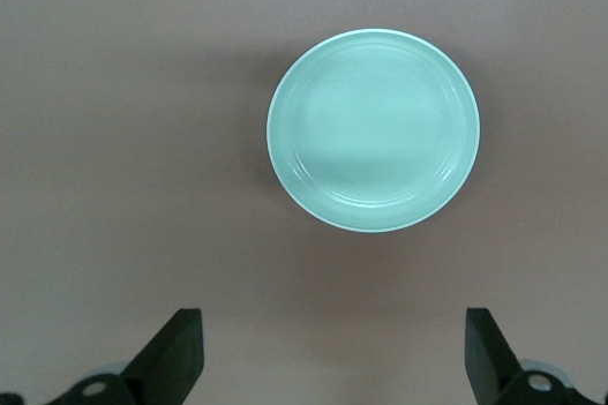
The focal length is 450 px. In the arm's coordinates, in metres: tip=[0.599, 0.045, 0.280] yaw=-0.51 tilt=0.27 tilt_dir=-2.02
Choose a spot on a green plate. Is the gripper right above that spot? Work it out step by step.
Green plate: pixel (374, 121)
Spot straight below the gripper: (346, 110)
Gap right in the picture ≈ 0.026 m
Gap up in the picture ≈ -0.012 m
Picture right, in the arm's axes = (cos(yaw), sin(yaw)) = (cos(-0.51), sin(-0.51)) = (0.873, -0.488)
Picture up, in the arm's axes = (-sin(yaw), cos(yaw)) = (0.488, 0.873)
Move = gap right × picture right + gap up × picture up = 0.026 × (0.873, -0.488) + (-0.012) × (0.488, 0.873) = (0.017, -0.023) m
Target = tip + move = (0.599, 0.045) + (0.017, -0.023) = (0.616, 0.022) m
Distance to move = √(0.017² + (-0.023)²) = 0.029 m
Lined up (within 0.02 m)? 0.029 ≥ 0.02, so no
